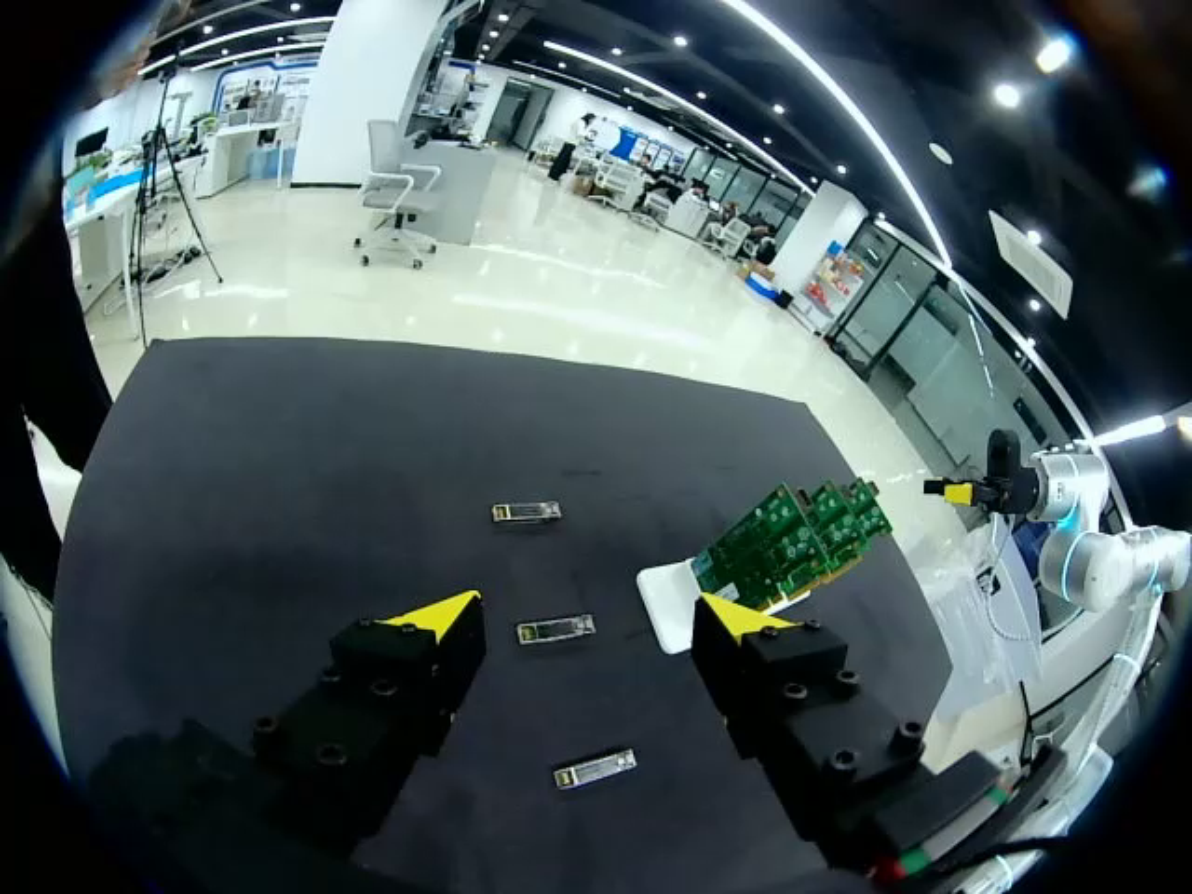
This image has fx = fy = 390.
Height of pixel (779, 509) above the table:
5 inches
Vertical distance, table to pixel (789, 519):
5 inches
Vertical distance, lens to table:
11 inches
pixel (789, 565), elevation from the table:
5 inches
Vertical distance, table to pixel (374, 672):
7 inches
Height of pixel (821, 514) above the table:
5 inches
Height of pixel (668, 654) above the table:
0 inches
